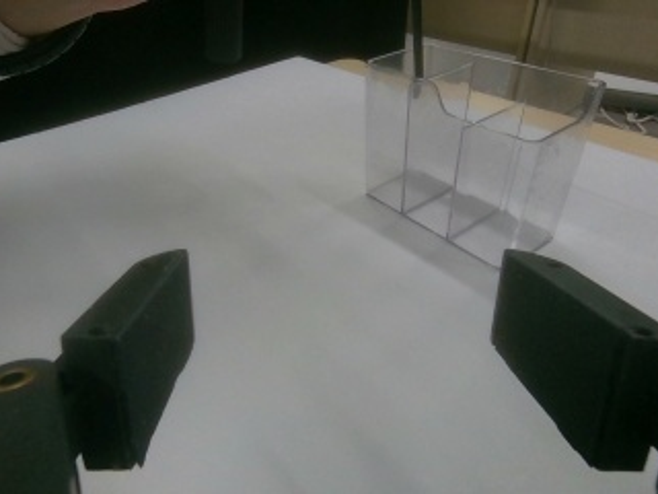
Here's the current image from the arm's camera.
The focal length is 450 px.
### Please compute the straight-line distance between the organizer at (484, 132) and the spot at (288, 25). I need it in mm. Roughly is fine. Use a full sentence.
The direct distance between the organizer at (484, 132) and the spot at (288, 25) works out to 933 mm.

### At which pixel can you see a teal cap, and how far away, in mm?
I don't see a teal cap.

